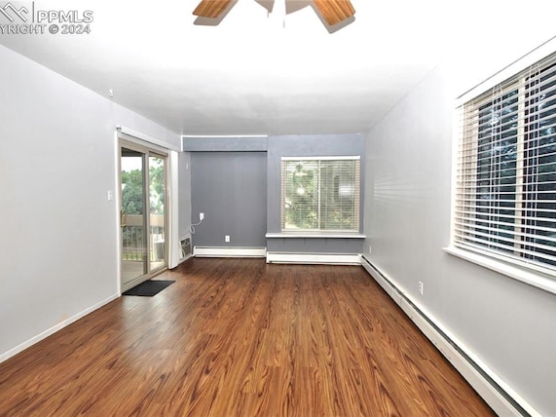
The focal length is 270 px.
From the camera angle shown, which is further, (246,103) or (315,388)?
(246,103)

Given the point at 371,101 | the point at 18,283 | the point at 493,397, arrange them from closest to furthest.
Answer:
the point at 493,397 < the point at 18,283 < the point at 371,101

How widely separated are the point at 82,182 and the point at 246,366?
252 centimetres

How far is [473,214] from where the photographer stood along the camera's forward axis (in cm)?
194

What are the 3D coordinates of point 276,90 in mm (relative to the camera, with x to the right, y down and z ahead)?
(-17, -1300, 2912)

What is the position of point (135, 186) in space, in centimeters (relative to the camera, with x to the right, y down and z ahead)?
(-206, -32, 389)

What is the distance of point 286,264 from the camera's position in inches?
201

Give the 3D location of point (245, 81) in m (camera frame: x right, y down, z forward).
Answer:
(-0.32, -1.30, 2.71)

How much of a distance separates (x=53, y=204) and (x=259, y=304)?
2341mm

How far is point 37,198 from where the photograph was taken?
238cm

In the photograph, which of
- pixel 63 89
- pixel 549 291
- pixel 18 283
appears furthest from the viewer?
pixel 63 89

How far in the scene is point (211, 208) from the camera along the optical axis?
5694 mm

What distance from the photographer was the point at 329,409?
63.1 inches

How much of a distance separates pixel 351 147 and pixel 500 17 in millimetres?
3395

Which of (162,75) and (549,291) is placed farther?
(162,75)

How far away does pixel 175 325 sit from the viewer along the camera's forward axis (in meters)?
2.68

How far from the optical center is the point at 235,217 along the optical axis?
5654 mm

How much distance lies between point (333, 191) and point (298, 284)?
2.00 metres

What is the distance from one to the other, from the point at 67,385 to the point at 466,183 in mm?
3223

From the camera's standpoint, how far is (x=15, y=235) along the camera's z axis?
220 cm

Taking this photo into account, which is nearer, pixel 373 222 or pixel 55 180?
pixel 55 180

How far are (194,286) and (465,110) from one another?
374 cm

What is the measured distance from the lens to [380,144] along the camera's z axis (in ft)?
13.1
